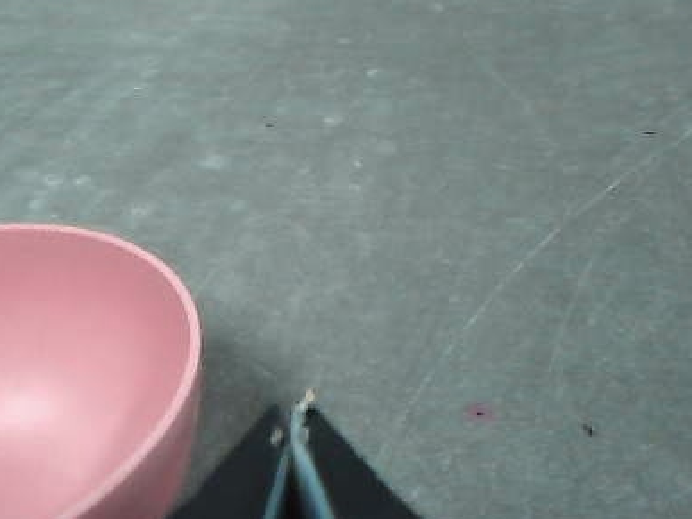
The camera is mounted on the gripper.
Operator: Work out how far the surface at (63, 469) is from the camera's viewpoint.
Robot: Approximately 26.8 cm.
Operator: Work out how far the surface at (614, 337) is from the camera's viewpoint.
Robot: Approximately 32.9 cm.
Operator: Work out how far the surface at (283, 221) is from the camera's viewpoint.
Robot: Approximately 41.2 cm.
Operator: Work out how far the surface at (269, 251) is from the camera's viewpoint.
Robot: Approximately 38.8 cm.
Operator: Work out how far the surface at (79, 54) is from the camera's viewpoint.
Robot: Approximately 63.0 cm.
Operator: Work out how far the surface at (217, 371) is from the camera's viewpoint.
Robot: Approximately 31.8 cm.
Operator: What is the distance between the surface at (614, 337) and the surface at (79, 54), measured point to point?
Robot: Somewhere around 47.8 cm.
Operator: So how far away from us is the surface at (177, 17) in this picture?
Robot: Roughly 70.4 cm from the viewpoint.
